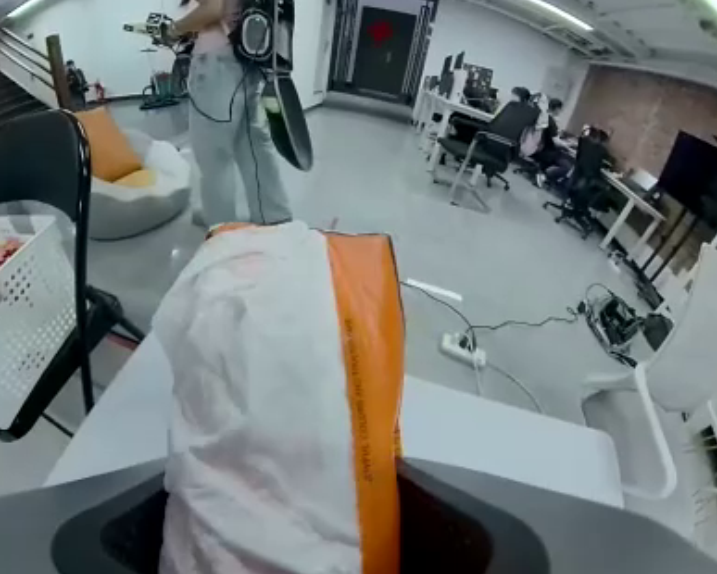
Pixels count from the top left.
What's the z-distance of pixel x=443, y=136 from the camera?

~2709mm

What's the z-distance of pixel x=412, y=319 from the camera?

~1238mm

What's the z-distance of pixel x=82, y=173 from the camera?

~305mm

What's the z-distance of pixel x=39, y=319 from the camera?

~282mm

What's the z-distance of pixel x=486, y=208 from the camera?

~2587mm

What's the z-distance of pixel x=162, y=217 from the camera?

~1290mm

